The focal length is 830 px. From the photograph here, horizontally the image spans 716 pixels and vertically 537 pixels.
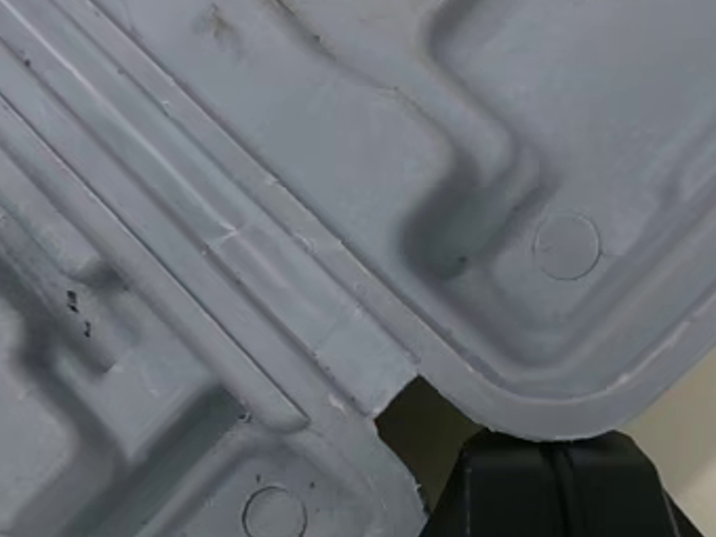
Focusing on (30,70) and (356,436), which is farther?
(30,70)

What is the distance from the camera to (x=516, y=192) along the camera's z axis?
9.8cm

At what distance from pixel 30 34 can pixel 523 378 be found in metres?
0.073

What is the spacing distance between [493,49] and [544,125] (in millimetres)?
12

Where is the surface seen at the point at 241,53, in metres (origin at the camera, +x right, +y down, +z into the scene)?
(-0.013, -0.025, 0.101)

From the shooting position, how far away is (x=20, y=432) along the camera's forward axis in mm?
100

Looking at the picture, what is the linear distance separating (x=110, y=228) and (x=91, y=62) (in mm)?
21

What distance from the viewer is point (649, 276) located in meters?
0.088

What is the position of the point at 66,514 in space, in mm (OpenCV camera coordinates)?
(-35, 30, 101)

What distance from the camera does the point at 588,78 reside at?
100 millimetres

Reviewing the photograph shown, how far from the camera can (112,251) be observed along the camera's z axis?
0.331 ft

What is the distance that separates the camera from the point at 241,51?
10.1 cm

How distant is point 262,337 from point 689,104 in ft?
0.187

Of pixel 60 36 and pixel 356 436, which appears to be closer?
pixel 356 436

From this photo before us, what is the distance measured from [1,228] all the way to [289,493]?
1.94 inches

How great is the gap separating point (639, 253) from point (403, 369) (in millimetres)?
31

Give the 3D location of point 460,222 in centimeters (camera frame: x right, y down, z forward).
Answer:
(1.2, -0.5, 9.6)

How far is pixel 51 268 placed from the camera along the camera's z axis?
0.106 meters

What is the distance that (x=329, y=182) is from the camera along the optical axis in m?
0.095

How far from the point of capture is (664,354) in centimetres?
8.2
